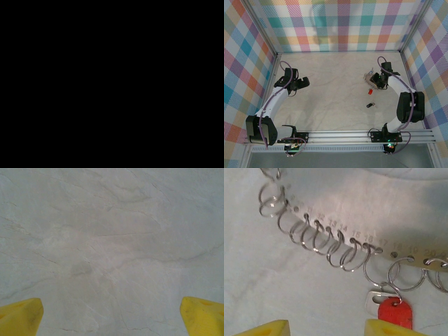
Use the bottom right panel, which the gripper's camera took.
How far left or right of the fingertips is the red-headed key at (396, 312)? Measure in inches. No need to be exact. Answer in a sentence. Measured sideways from the fingers, the position of the red-headed key at (396, 312) is 2 inches right.
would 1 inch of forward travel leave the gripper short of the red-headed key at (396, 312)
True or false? true
